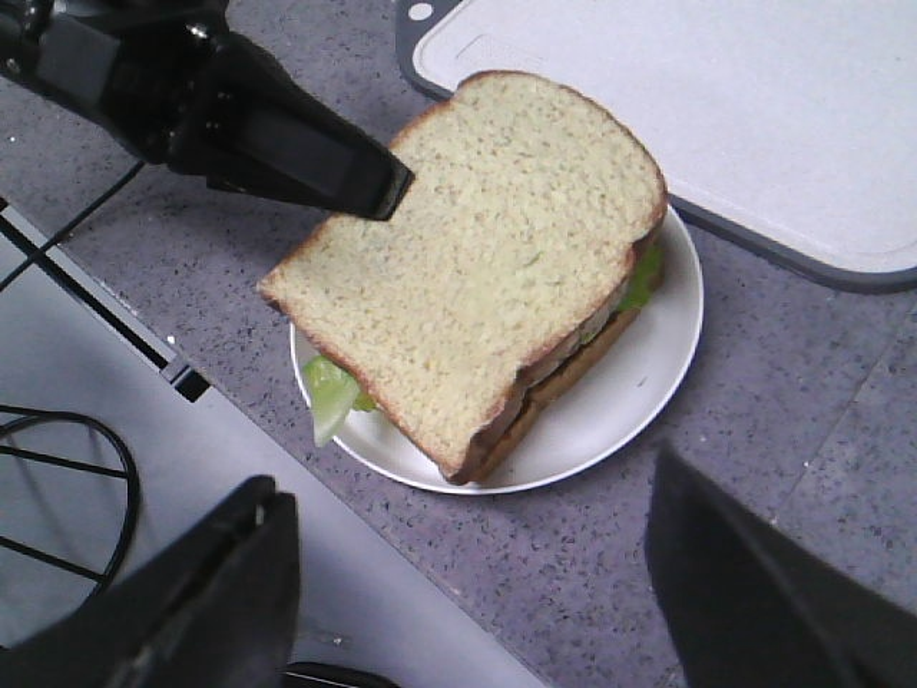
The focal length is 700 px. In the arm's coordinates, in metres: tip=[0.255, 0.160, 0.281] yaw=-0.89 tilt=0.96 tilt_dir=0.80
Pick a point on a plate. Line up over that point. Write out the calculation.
Plate: at (625, 390)
Where the gripper would land: (556, 673)
Gap right in the image ≈ 0.038 m
Gap up in the image ≈ 0.101 m
Image right, in the arm's axes = (cos(yaw), sin(yaw)) = (cos(-0.89), sin(-0.89)) = (0.629, -0.777)
Image up, in the arm's axes = (-sin(yaw), cos(yaw)) = (0.777, 0.629)
Move = gap right × image right + gap up × image up = 0.038 × (0.629, -0.777) + 0.101 × (0.777, 0.629) = (0.102, 0.034) m
Goal = tip + move = (0.255, 0.160) + (0.102, 0.034) = (0.357, 0.194) m
Distance to move = √(0.102² + 0.034²) = 0.108 m
Already lined up (within 0.02 m)? 0.108 ≥ 0.02, so no
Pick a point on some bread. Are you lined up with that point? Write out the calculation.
Bread: at (450, 304)
Where the gripper would land: (556, 673)
Gap right in the image ≈ -0.022 m
Gap up in the image ≈ 0.112 m
Image right, in the arm's axes = (cos(yaw), sin(yaw)) = (cos(-0.89), sin(-0.89)) = (0.629, -0.777)
Image up, in the arm's axes = (-sin(yaw), cos(yaw)) = (0.777, 0.629)
Move = gap right × image right + gap up × image up = -0.022 × (0.629, -0.777) + 0.112 × (0.777, 0.629) = (0.073, 0.088) m
Goal = tip + move = (0.255, 0.160) + (0.073, 0.088) = (0.328, 0.248) m
Distance to move = √(0.073² + 0.088²) = 0.114 m
Lined up (within 0.02 m)? 0.114 ≥ 0.02, so no
